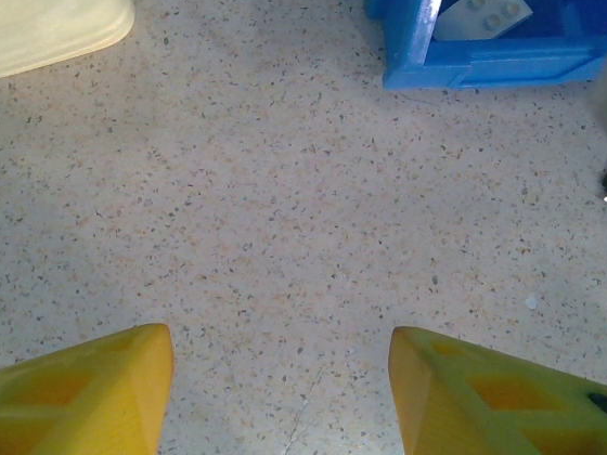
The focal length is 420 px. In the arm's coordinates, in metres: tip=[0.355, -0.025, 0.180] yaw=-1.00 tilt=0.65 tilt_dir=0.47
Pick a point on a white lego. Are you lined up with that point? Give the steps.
White lego: at (489, 11)
Spot straight below the gripper: (261, 297)
Offset right in the image ≈ 0.143 m
Offset up in the image ≈ 0.178 m
Image right, in the arm's axes = (cos(yaw), sin(yaw)) = (cos(-1.00), sin(-1.00)) = (0.540, -0.841)
Image up, in the arm's axes = (-sin(yaw), cos(yaw)) = (0.841, 0.540)
Move = offset right × image right + offset up × image up = 0.143 × (0.540, -0.841) + 0.178 × (0.841, 0.540) = (0.227, -0.024) m
Target = tip + move = (0.355, -0.025) + (0.227, -0.024) = (0.582, -0.049) m
Length of the move = √(0.227² + (-0.024)²) = 0.228 m
Lined up (within 0.02 m)? 0.228 ≥ 0.02, so no
